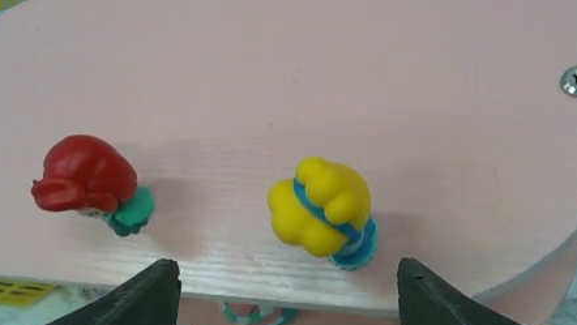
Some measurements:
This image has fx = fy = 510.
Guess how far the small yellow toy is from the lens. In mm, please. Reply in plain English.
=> About 152 mm.
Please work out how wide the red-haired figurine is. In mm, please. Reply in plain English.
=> Somewhere near 29 mm.
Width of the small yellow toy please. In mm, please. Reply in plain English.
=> roughly 28 mm
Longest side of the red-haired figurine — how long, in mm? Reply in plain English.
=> Maybe 51 mm.
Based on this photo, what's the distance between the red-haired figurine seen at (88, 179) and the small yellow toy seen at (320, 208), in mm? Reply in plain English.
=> I get 100 mm.
